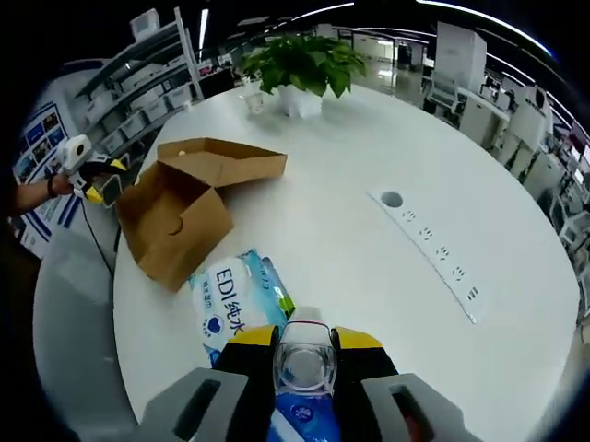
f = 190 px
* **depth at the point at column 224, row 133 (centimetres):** 56.0
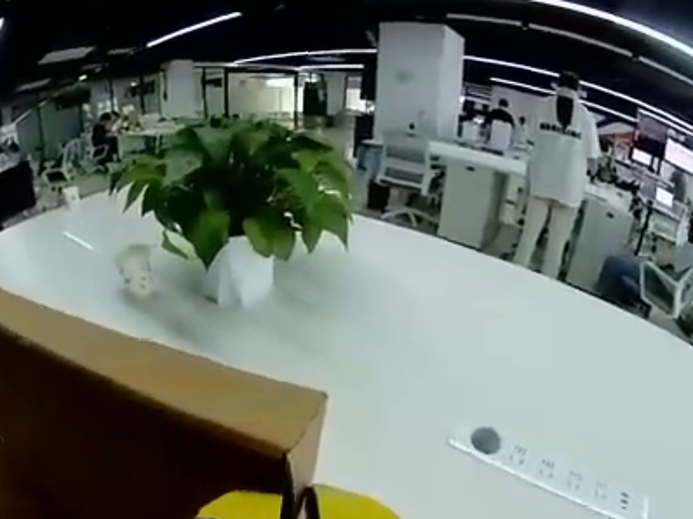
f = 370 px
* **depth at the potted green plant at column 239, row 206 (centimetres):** 50.0
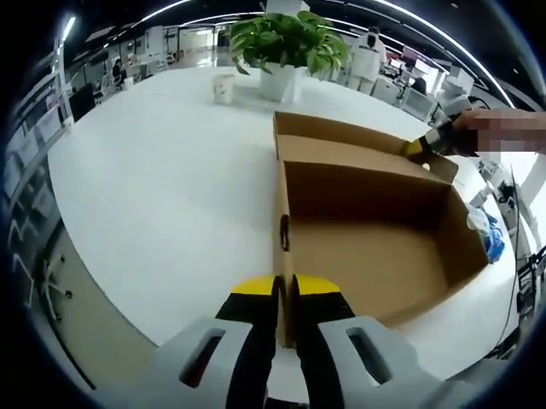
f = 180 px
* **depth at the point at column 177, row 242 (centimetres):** 18.8
